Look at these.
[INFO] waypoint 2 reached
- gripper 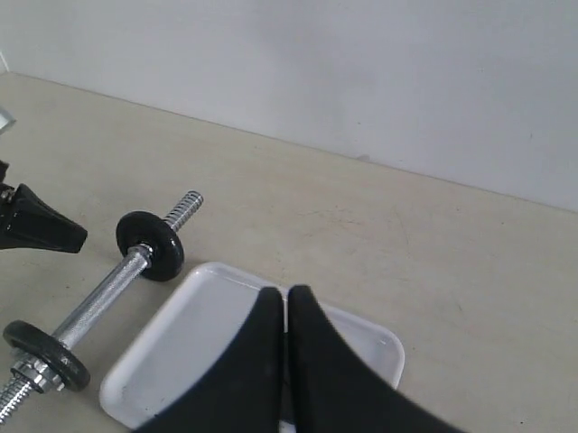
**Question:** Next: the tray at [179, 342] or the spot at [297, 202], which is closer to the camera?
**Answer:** The tray at [179, 342], it seems.

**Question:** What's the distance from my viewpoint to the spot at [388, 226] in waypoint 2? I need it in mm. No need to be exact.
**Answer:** I'd estimate 612 mm.

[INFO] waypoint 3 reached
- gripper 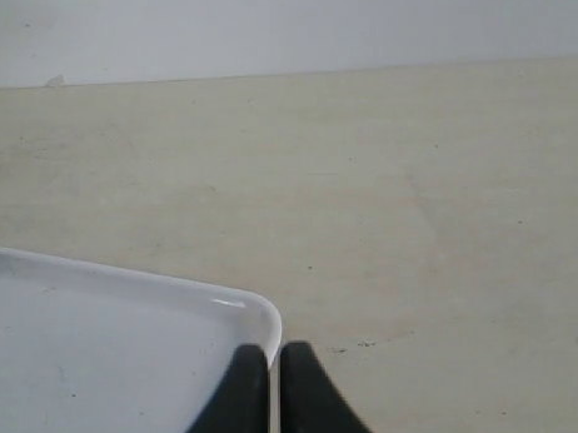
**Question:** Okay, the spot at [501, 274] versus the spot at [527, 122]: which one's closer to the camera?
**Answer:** The spot at [501, 274] is the nearer one.

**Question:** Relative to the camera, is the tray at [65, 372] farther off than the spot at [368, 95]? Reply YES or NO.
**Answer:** NO

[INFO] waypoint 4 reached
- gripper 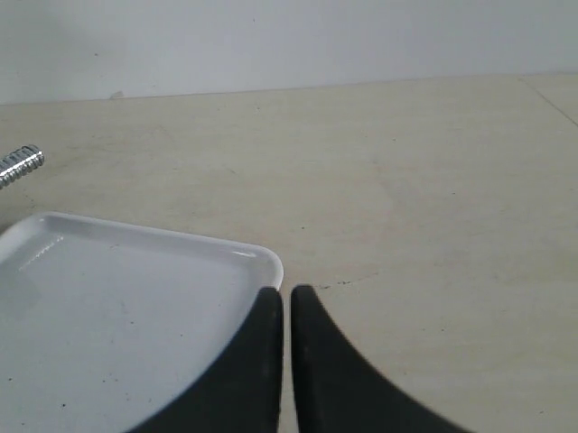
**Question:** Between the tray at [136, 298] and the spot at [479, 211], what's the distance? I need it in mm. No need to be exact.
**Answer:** Around 311 mm.

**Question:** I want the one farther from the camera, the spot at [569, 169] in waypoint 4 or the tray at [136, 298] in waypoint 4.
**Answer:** It's the spot at [569, 169] in waypoint 4.

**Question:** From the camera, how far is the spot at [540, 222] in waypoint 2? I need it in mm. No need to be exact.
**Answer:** 605 mm, roughly.

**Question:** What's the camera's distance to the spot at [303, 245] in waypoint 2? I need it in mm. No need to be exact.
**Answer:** The spot at [303, 245] in waypoint 2 sits about 590 mm away.

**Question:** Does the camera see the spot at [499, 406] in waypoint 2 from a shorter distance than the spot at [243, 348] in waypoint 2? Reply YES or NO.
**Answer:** NO

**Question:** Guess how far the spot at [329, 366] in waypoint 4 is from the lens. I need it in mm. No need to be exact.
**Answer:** Depth: 78 mm.

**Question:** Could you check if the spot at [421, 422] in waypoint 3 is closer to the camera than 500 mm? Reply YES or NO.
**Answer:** YES

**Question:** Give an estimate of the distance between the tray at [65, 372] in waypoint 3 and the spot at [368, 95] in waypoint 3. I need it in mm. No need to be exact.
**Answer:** My estimate is 408 mm.

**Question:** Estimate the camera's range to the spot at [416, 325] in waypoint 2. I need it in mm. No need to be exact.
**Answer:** Looks like 493 mm.

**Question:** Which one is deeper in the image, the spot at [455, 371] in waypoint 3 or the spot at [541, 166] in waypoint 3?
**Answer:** The more distant is the spot at [541, 166] in waypoint 3.

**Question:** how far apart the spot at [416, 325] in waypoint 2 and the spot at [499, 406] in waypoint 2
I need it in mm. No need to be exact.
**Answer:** Best guess: 105 mm.

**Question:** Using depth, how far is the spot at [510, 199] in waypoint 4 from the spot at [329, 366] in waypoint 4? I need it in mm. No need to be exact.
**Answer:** Roughly 408 mm.

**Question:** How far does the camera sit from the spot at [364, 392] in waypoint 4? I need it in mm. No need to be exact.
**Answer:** Maybe 70 mm.

